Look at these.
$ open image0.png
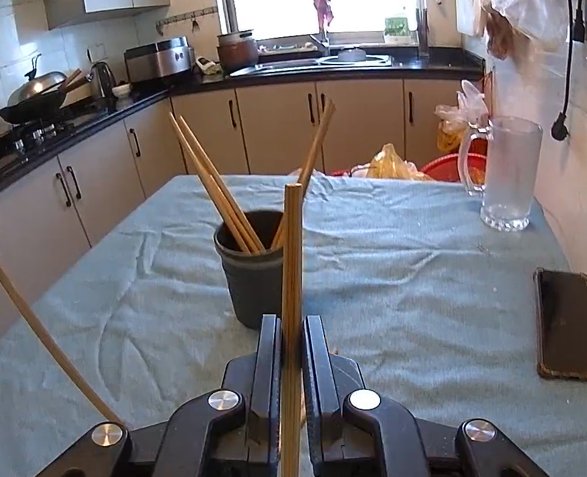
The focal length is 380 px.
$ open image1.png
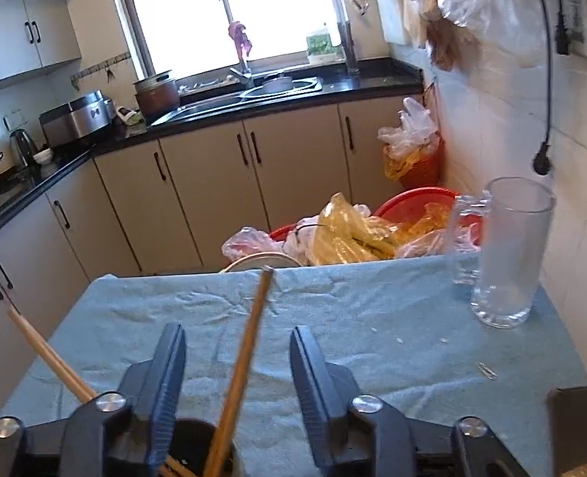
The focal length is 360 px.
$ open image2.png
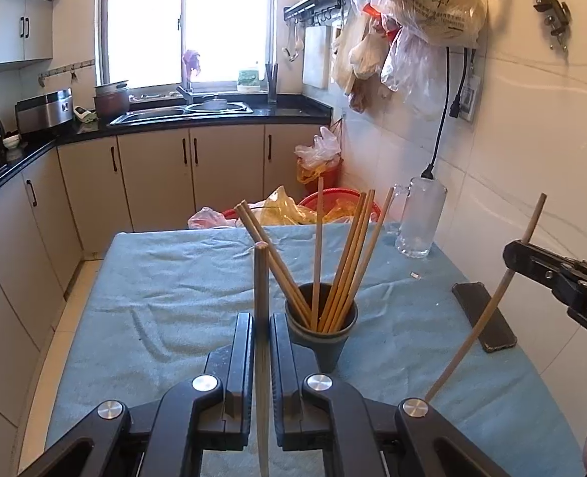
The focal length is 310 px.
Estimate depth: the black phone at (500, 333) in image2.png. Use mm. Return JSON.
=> {"result_mm": 427}
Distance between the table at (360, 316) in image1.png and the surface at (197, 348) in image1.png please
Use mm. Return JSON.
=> {"result_mm": 202}
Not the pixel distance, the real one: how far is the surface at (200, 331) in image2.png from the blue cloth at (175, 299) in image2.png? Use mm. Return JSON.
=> {"result_mm": 79}
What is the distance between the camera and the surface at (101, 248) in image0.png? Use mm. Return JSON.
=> {"result_mm": 551}
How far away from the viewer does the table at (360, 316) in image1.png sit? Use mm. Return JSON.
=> {"result_mm": 425}
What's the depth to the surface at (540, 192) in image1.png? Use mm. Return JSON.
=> {"result_mm": 314}
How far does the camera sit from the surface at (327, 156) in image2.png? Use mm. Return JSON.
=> {"result_mm": 1333}
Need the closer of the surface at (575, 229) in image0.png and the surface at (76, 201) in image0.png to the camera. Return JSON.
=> {"result": "surface at (575, 229) in image0.png"}
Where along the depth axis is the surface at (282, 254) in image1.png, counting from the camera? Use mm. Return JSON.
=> {"result_mm": 880}
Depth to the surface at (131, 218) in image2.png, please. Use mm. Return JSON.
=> {"result_mm": 1508}
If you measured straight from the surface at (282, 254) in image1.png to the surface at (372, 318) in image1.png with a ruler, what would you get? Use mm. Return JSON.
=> {"result_mm": 480}
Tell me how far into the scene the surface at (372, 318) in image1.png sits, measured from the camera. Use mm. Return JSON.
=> {"result_mm": 419}
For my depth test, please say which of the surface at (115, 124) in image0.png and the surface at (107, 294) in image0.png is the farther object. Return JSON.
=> {"result": "surface at (115, 124) in image0.png"}
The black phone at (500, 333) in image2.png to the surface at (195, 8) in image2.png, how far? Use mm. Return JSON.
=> {"result_mm": 2179}
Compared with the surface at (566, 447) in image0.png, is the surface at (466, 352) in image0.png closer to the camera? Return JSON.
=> {"result": false}
